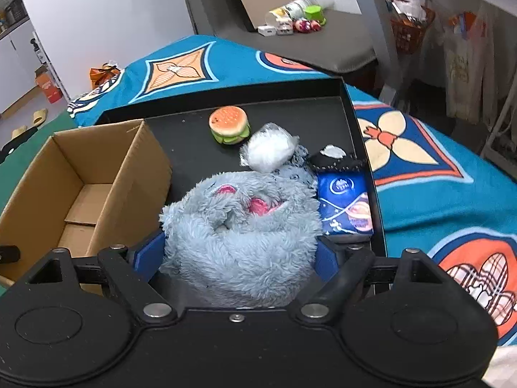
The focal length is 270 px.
Query: Does nudging the blue packet near (341, 192) toward the left edge of the picture mean closing in on the burger plush sideways?
Result: yes
Query: Suppose a gust pushed the blue packet near (341, 192) rightward in the camera's view. Would that bring it nearer to the burger plush side to side?
Result: no
